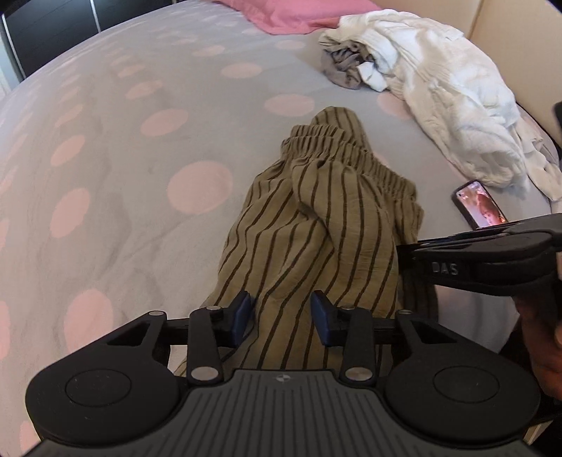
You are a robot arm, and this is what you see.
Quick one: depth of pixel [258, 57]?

Maybe 418 millimeters.

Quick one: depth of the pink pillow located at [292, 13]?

Maybe 503 millimeters.

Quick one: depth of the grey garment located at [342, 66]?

Maybe 369 millimeters.

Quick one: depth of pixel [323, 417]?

Maybe 47 millimeters.

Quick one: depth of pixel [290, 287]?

Maybe 148 millimeters.

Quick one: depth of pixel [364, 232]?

Maybe 153 millimeters.

